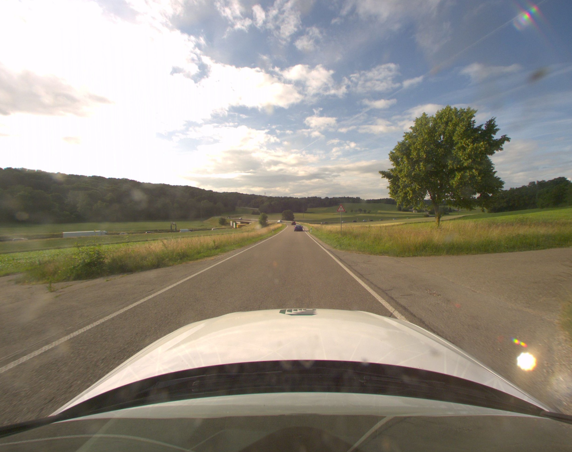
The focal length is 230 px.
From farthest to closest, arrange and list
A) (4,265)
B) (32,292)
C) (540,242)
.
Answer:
1. (4,265)
2. (540,242)
3. (32,292)

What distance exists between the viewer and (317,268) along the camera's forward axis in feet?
25.5

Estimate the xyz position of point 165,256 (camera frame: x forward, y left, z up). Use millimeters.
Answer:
(11127, 5786, -1460)

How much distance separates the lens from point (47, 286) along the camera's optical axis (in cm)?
848

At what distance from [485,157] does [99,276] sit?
23.1 meters

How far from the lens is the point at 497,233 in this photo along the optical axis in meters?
9.96

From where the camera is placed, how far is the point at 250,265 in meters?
8.69

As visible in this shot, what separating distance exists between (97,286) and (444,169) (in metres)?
21.7

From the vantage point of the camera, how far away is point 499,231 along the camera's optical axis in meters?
10.7

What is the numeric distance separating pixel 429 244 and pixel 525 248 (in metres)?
3.42

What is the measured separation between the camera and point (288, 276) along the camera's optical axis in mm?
6841

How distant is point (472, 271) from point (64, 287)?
12903mm

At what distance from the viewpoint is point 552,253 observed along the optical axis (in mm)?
7627

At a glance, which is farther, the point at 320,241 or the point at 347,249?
the point at 320,241

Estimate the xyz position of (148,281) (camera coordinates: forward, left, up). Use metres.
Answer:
(6.85, 4.06, -1.62)

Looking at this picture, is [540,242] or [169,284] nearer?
[169,284]

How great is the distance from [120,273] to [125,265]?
14.6 inches

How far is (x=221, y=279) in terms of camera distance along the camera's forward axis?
6.47m

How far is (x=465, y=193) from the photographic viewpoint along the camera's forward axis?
15.6 m

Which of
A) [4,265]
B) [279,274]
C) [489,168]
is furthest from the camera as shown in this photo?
[4,265]

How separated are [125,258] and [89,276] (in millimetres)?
1316

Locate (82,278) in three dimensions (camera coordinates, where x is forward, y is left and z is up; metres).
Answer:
(9.21, 7.97, -2.06)

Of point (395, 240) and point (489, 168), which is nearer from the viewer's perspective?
point (395, 240)
